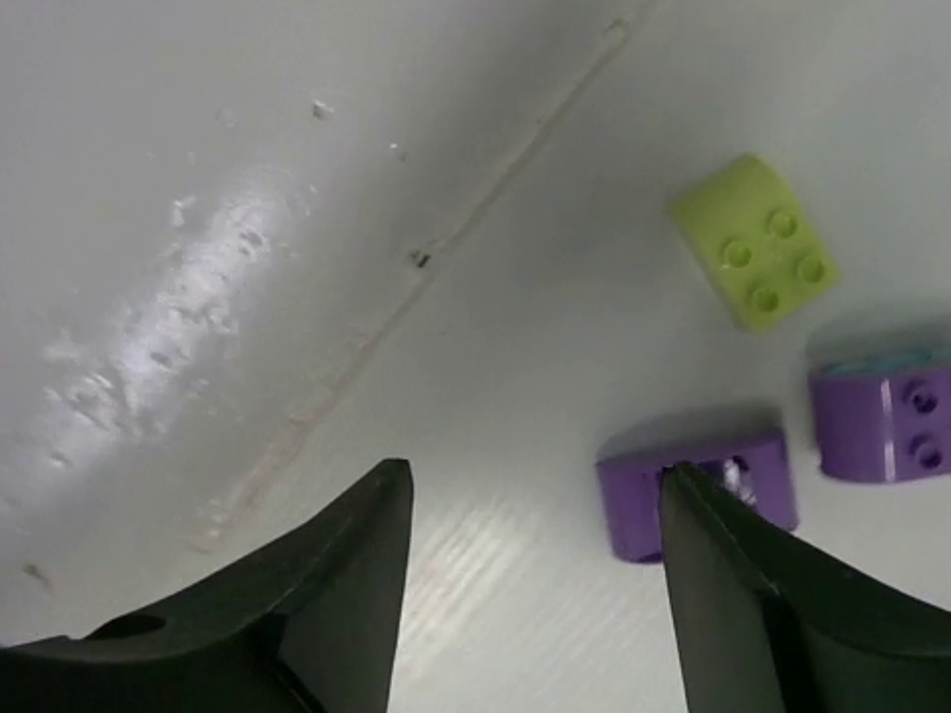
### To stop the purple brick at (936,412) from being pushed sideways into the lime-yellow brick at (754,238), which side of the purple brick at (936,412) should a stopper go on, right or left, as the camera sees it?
left

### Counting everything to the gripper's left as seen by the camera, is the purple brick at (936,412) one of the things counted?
no

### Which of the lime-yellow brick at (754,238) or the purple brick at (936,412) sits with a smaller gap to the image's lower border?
the purple brick

